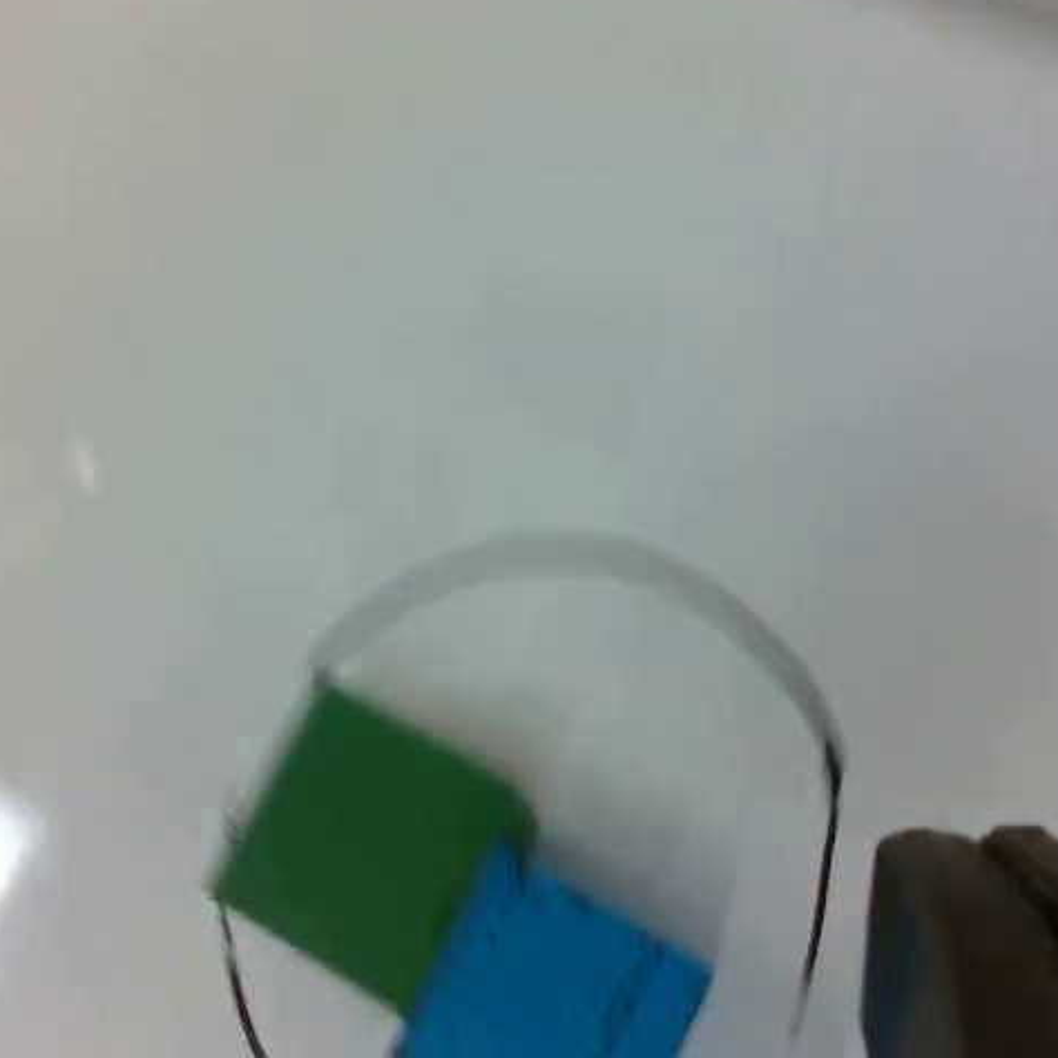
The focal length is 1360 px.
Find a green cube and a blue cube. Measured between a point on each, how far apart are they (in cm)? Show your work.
Green cube: at (373, 824), depth ≈ 27.1 cm
Blue cube: at (543, 974), depth ≈ 25.7 cm
Gap across the image ≈ 4.1 cm
Depth gap = 27.1 - 25.7 = 1.4 cm
Total distance = √(gap across the image² + depth gap²) = √(4.1² + 1.4²) = 4.3 cm
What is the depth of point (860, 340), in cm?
33.5
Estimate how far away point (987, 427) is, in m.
0.324
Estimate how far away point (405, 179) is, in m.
0.368
